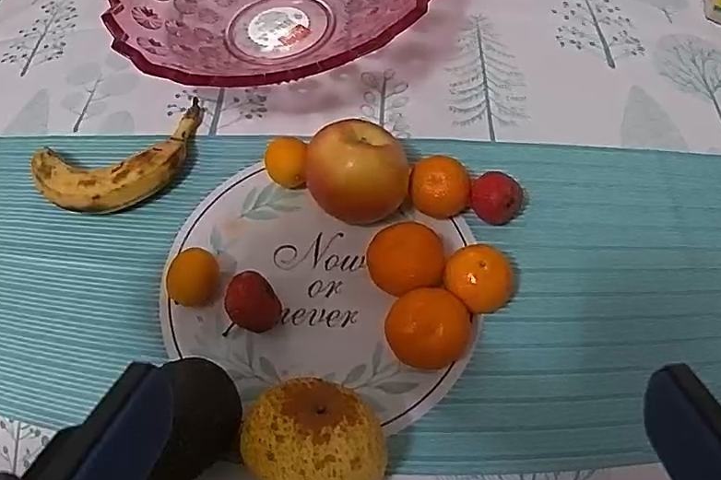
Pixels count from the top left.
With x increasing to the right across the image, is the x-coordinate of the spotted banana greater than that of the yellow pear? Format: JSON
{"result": "no"}
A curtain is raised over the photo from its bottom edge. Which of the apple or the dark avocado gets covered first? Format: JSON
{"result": "the dark avocado"}
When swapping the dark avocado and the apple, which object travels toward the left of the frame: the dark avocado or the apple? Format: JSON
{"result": "the apple"}
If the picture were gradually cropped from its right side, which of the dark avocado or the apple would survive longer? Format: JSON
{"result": "the dark avocado"}
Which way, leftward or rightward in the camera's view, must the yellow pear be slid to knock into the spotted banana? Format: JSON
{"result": "leftward"}
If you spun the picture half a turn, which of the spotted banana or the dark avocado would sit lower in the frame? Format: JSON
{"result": "the spotted banana"}
